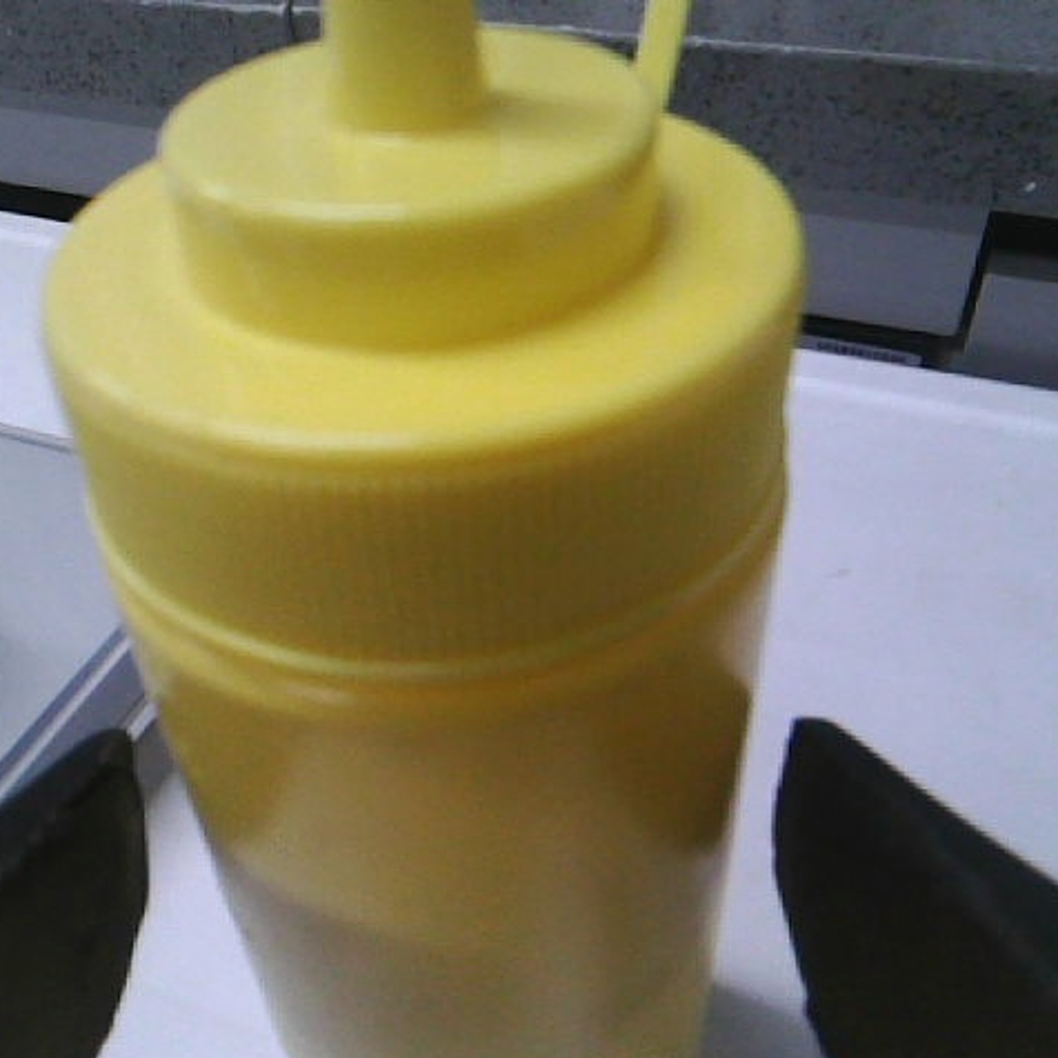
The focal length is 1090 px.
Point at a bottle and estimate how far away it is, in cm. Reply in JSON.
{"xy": [423, 343], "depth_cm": 7.2}
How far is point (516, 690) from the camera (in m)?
0.08
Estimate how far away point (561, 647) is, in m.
0.08
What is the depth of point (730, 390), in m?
0.07
